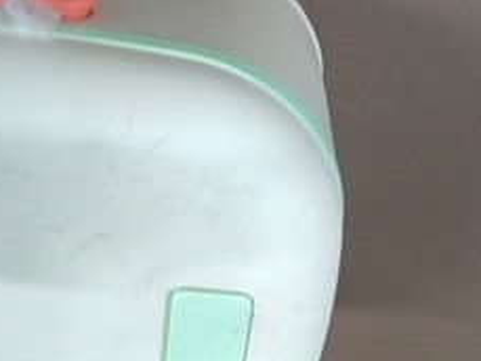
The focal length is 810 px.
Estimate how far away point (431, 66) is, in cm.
39.6
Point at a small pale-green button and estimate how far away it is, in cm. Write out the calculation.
Location: (208, 322)
Endpoints: (164, 342), (247, 349)
Span in the image = √((247 − 164)² + (349 − 342)²) = 83 px
Real span ≈ 2.6 cm
Depth = focal length × real span ÷ span in the image = 810 × 2.6 ÷ 83 = 25.4 cm
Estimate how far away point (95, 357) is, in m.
0.255
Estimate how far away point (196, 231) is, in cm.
23.3
